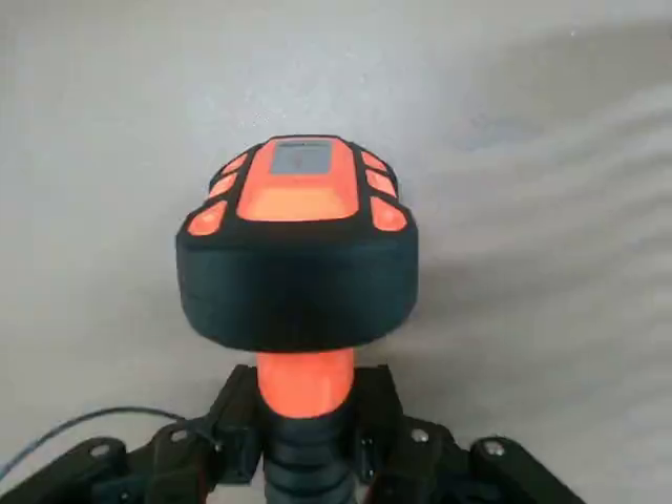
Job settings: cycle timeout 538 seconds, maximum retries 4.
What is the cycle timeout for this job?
538 seconds

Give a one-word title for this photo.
Gripped

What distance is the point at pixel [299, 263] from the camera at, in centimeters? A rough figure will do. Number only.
8

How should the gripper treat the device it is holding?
Keep a firm but gentle grip on the handle so the heavier-looking head doesn't tip or twist.

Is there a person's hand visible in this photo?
No, there isn't.

